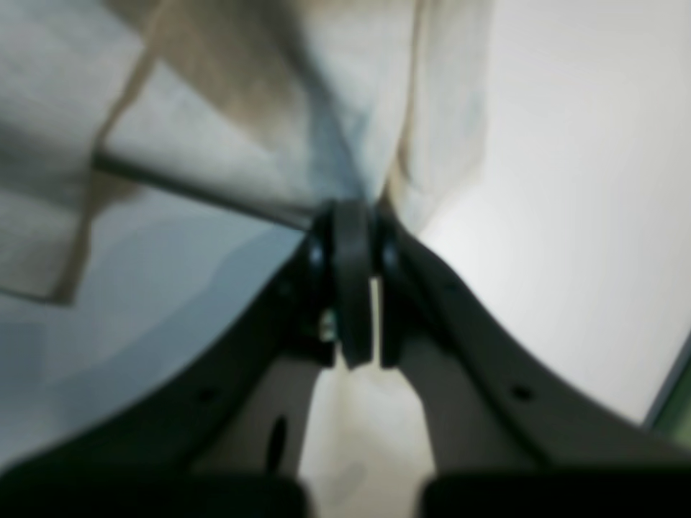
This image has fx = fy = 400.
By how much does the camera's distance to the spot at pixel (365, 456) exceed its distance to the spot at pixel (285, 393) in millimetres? 63 millimeters
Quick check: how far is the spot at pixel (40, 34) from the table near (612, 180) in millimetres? 168 millimeters
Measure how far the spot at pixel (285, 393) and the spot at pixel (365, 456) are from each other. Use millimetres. 79 millimeters
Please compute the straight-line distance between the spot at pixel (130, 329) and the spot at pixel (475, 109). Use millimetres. 116 millimeters
